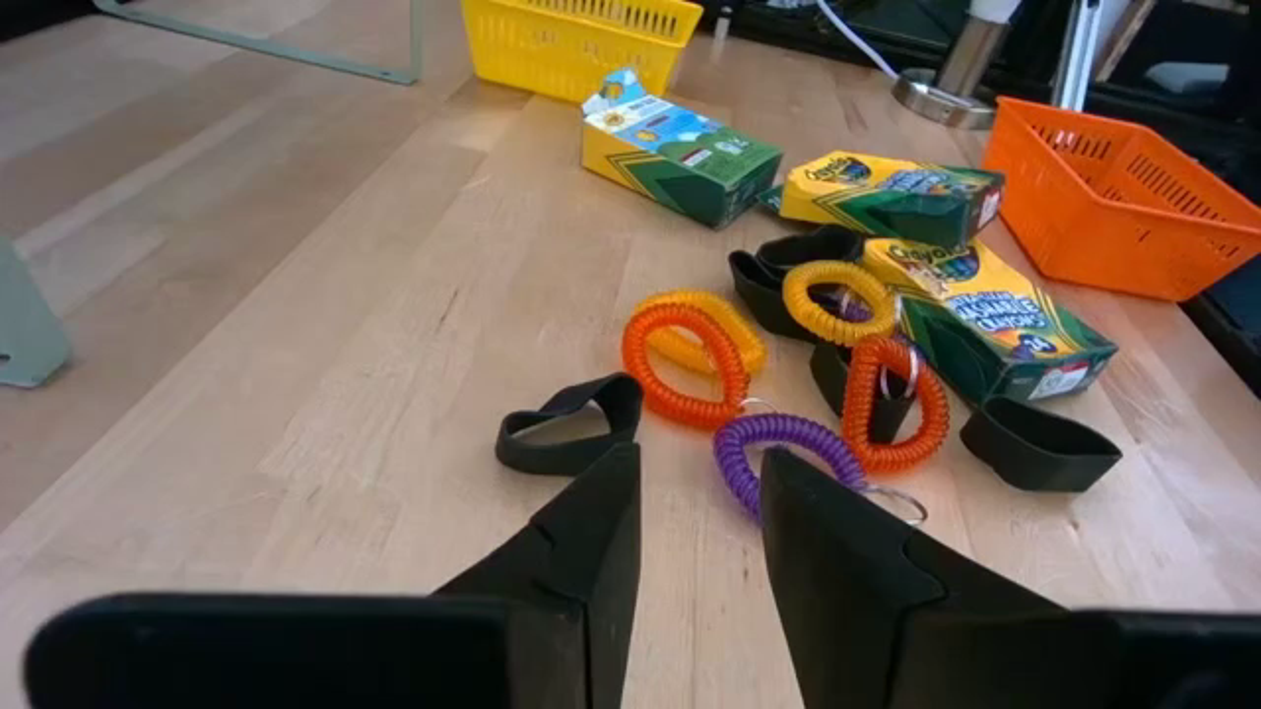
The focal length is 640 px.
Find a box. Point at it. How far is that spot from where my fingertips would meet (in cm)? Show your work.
Where the fingertips would meet: at (695, 471), depth ~ 11.0 cm
Box: at (659, 148), depth ~ 41.0 cm
Forward = object depth - fingertip depth = 41.0 - 11.0 = 30.0 cm
Right of the fingertips ~ 0.5 cm
Down from the fingertips ~ -15.5 cm
Total distance = sqrt(forward**2 + right**2 + down**2) = sqrt(30.0**2 + 0.5**2 + (-15.5)**2) = 33.8 cm
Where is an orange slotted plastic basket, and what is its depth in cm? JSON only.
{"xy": [1128, 219], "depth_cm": 40.4}
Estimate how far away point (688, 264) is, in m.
0.376
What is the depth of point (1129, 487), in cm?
30.0
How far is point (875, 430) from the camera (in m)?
0.279
